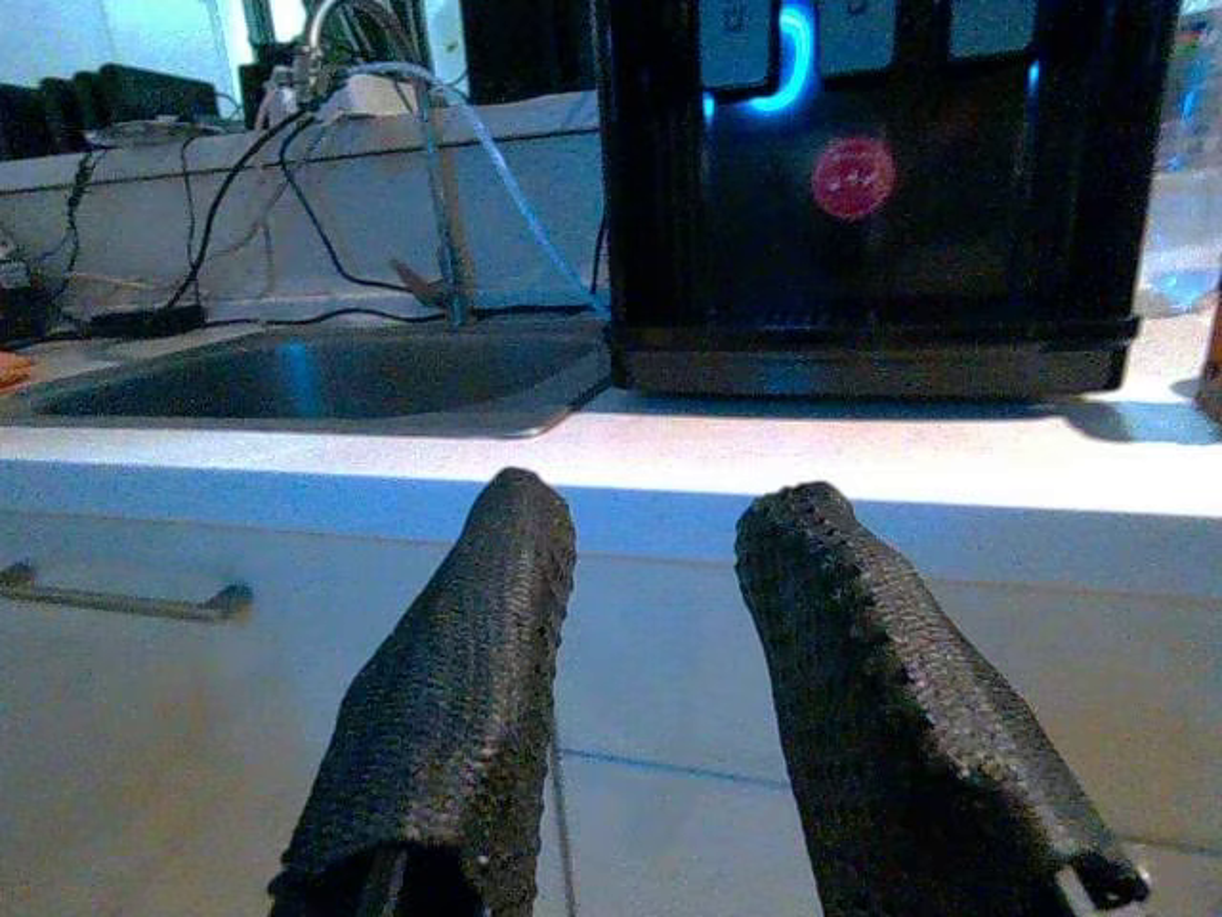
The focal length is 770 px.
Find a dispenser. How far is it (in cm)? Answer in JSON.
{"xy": [881, 193], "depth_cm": 42.7}
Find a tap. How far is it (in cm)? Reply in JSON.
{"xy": [430, 153], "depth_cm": 80.2}
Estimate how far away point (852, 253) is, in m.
0.439
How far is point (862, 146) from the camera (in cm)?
42.1
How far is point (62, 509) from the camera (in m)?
0.444
